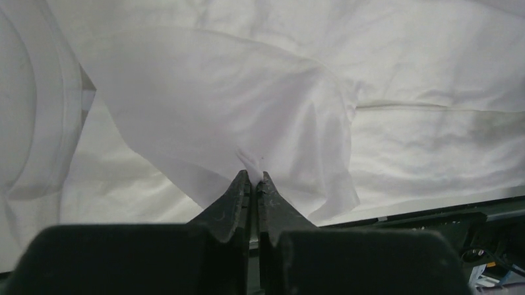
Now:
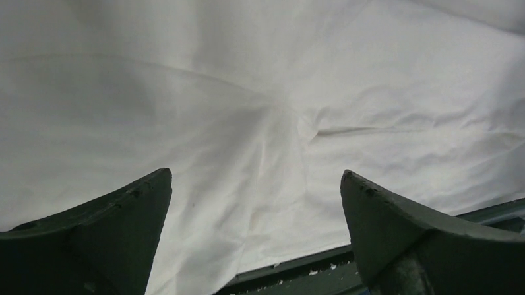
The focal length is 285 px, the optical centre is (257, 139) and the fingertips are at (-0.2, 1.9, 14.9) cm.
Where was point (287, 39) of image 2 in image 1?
[323, 13]
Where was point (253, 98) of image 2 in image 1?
[300, 64]
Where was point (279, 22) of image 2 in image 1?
out of view
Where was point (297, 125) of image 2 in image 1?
[341, 91]
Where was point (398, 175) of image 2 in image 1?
[418, 153]
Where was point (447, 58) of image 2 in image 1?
[465, 39]
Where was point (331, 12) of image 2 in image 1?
out of view
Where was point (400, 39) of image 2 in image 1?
[418, 18]
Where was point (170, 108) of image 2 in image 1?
[234, 71]
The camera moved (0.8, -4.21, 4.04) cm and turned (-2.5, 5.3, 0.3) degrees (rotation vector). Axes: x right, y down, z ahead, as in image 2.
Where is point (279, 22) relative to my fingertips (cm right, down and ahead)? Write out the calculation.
Match in image 1: out of view, so can't triangulate
Depth by eye ≈ 18.4 cm
Right of the camera = (x − centre x) × depth / focal length = (279 − 257) × 18.4 / 285 = 1.4 cm
Down from the camera = (y − centre y) × depth / focal length = (22 − 139) × 18.4 / 285 = -7.6 cm
From the fingertips = (right, down, depth) − fingertips = (1.4, -7.6, 18.4) − (-0.2, 1.9, 14.9) = (1.6, -9.5, 3.5) cm
Is that point where the fingertips would close? no
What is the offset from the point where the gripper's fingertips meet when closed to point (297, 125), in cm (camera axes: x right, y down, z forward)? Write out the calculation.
Match in image 1: (341, 91)
Lens distortion: small
Corrected for the turn = (341, 91) rotated by (2.5, -5.3, -0.3) degrees = (313, 79)
Parallax in y = 79 − 125 = -46 px
Pixels from centre = 79 − 139 = -60 px
Depth = (focal length × move down − pixels from centre × move ahead) / parallax = (285 × (-4.21) − (-60) × 4.04) / (-46) = (-1199.85 − (-242.4)) / (-46) = -957.45 / (-46) = 20.8 cm
Right of the camera = (x − centre x) × depth / focal length = (297 − 257) × 20.8 / 285 = 2.9 cm
Down from the camera = (y − centre y) × depth / focal length = (125 − 139) × 20.8 / 285 = -1.0 cm
From the fingertips = (right, down, depth) − fingertips = (2.9, -1.0, 20.8) − (-0.2, 1.9, 14.9) = (3.1, -2.9, 5.9) cm
Is that point where the fingertips would close? no
